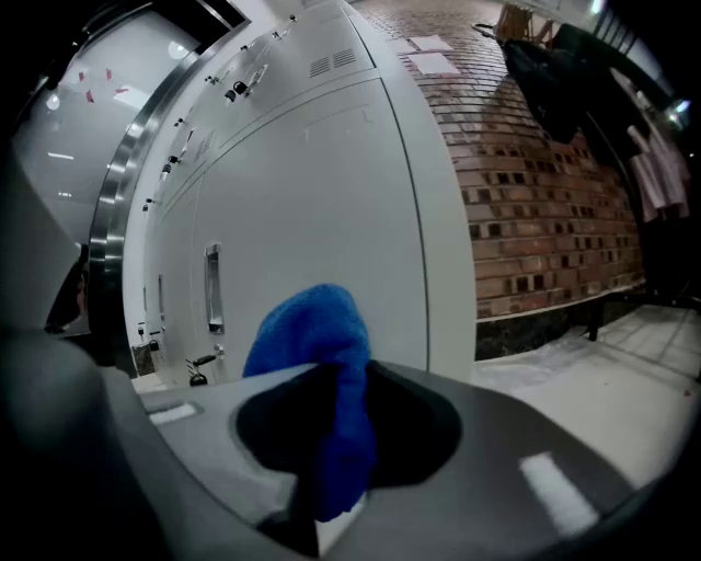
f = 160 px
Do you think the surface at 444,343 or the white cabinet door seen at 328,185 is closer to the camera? Pretty sure it's the surface at 444,343.
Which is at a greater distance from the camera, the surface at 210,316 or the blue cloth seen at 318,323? The surface at 210,316 is more distant.
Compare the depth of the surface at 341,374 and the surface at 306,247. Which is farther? The surface at 306,247 is farther.
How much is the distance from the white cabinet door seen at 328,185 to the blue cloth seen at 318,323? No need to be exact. They're about 10 cm apart.
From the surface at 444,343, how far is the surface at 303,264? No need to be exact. It comes to 11 cm.
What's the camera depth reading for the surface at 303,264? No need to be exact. That's 12 cm.
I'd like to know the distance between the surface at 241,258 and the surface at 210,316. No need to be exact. Around 10 cm, point to point.
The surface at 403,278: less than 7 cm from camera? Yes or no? no
